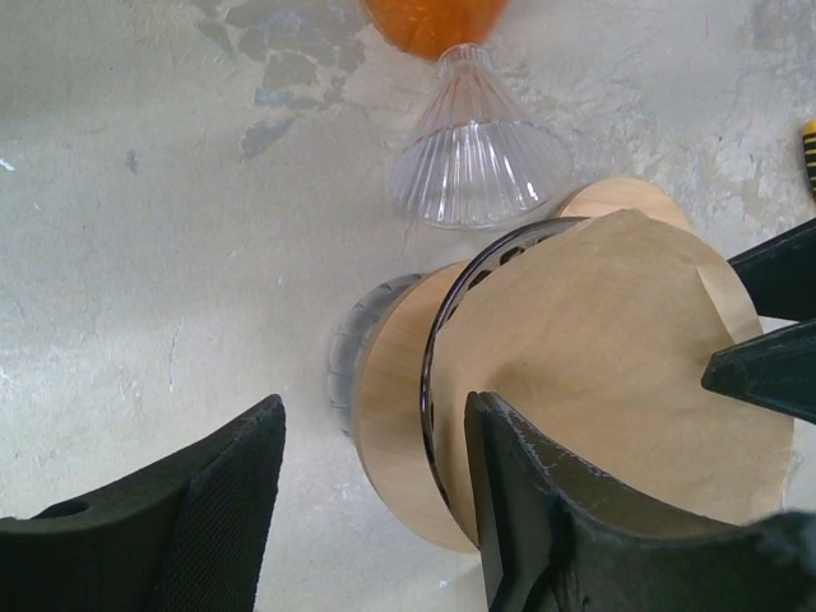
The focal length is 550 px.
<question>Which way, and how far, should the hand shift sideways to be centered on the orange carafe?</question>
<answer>Right by 0.6 inches</answer>
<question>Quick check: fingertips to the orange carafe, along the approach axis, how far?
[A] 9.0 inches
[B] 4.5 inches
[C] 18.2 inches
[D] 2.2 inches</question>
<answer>A</answer>
